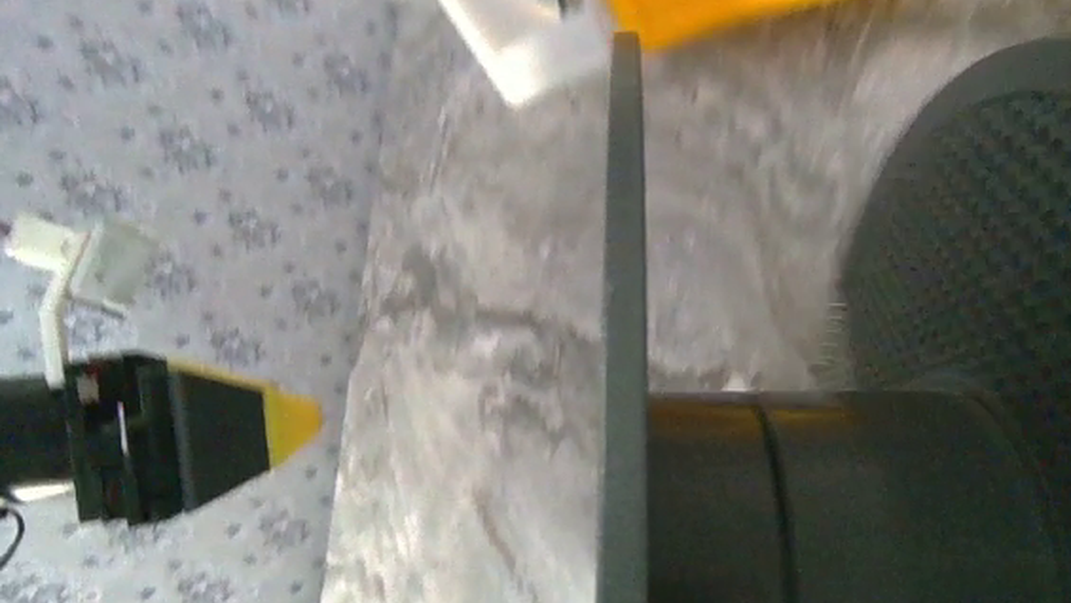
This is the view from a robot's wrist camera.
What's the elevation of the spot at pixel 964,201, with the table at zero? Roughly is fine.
4 cm
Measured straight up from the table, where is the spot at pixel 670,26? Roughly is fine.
3 cm
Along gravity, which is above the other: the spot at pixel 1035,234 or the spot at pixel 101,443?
the spot at pixel 101,443
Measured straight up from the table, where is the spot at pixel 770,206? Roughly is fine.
0 cm
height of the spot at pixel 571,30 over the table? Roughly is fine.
4 cm
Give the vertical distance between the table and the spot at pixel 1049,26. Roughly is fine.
0 cm
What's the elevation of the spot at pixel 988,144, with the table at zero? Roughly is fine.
4 cm
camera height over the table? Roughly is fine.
20 cm
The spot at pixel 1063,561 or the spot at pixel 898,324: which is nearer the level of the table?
the spot at pixel 898,324
